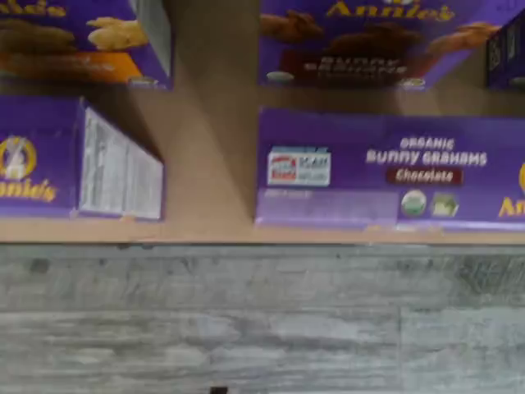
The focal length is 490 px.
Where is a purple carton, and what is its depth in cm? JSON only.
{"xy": [70, 166], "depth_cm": 19.7}
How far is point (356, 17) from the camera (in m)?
0.28
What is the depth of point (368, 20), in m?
0.28
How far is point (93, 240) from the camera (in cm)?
39.5
